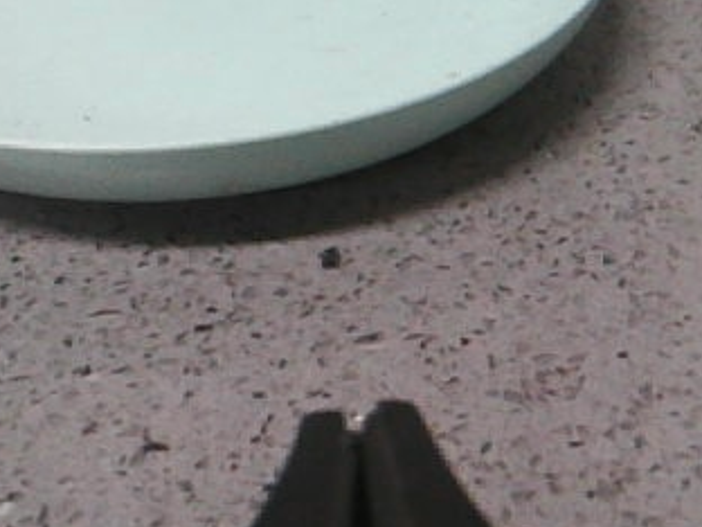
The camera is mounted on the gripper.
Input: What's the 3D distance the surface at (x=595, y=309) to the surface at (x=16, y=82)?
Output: 0.139 m.
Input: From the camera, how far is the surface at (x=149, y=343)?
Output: 0.190 m.
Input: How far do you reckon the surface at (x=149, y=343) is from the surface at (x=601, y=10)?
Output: 0.151 m.
